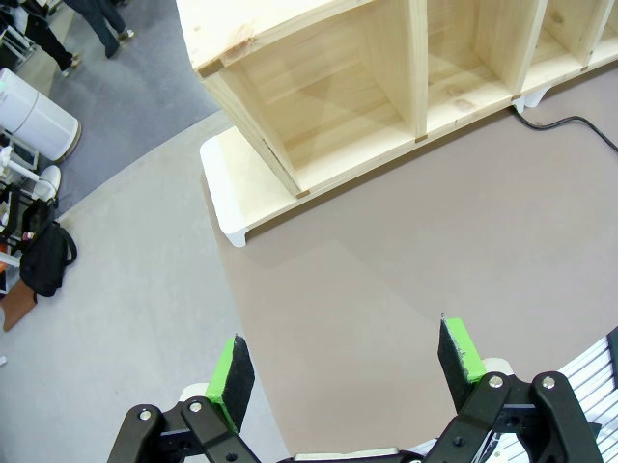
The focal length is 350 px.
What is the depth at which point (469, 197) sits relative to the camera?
1.637 feet

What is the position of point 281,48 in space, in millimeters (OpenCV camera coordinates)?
(-40, -275, 461)

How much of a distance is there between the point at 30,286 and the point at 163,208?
1062 mm

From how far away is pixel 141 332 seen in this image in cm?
153.5

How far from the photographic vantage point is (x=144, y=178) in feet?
5.85

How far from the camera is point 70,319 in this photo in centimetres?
168.5

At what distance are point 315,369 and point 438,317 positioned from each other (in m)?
0.19

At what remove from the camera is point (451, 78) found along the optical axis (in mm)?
488

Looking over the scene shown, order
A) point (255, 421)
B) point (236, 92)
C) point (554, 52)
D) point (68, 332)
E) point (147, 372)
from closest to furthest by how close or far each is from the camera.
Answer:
point (236, 92), point (554, 52), point (255, 421), point (147, 372), point (68, 332)

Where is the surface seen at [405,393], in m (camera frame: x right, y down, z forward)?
(0.135, 0.220, 0.446)

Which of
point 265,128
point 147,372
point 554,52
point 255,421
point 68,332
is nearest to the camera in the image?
point 265,128

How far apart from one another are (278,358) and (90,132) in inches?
92.34

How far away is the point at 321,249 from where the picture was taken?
0.54 meters

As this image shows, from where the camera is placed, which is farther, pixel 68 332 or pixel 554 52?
pixel 68 332

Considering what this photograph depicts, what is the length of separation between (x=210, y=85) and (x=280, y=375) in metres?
0.41

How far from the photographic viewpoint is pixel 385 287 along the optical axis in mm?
497

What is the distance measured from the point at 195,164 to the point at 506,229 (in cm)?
155.9

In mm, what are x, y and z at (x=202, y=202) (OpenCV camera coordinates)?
(-513, -167, 1630)

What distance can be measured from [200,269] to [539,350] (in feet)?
4.58

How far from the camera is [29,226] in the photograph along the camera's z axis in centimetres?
179.5

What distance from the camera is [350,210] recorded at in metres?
0.54

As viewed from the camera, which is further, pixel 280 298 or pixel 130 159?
pixel 130 159

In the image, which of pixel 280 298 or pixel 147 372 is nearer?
pixel 280 298
